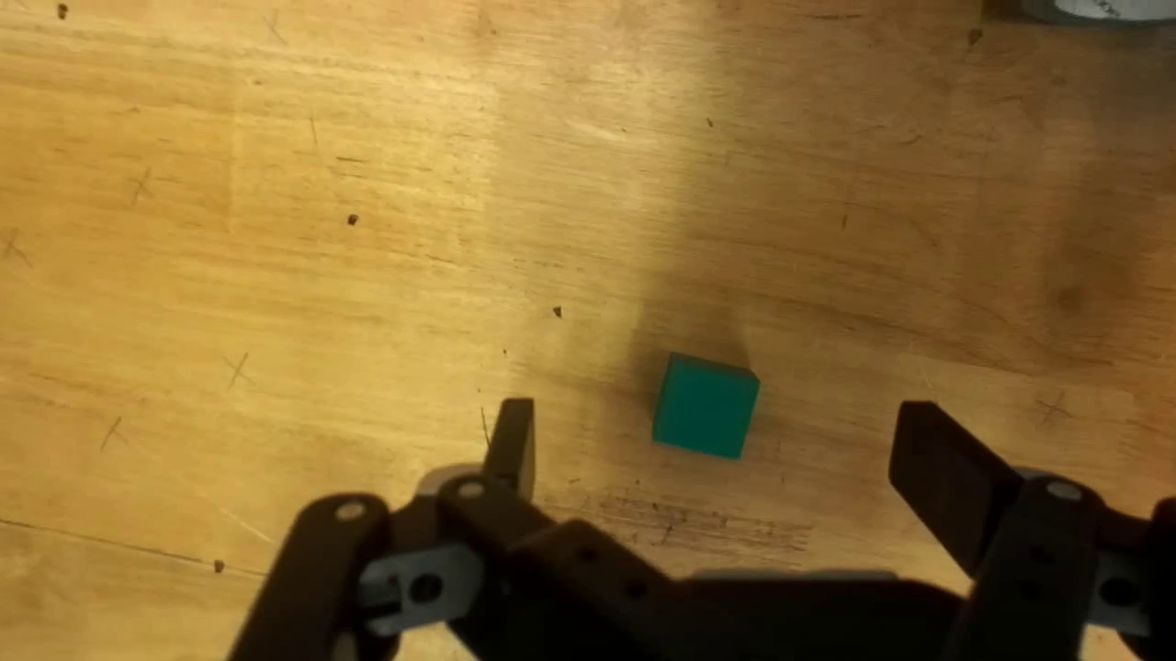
Q: Teleop here, how wide is the green block at (x=708, y=396) so I can set the jaws, in cm? Leave out the unit.
A: 3.5
